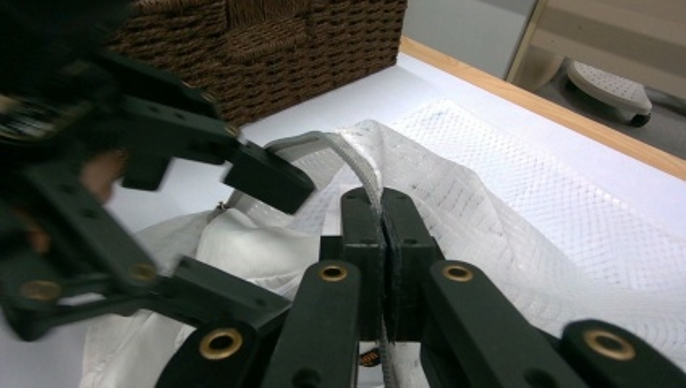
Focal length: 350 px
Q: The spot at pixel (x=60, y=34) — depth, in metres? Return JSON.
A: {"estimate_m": 0.091}
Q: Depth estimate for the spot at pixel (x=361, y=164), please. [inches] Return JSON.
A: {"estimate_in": 4.5}
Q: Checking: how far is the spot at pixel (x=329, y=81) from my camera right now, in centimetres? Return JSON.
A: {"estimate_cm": 37.8}
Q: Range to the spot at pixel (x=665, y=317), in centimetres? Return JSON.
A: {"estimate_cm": 21.6}
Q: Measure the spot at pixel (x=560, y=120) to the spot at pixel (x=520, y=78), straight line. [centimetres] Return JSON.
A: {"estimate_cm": 114.5}
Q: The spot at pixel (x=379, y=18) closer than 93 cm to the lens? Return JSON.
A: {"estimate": true}
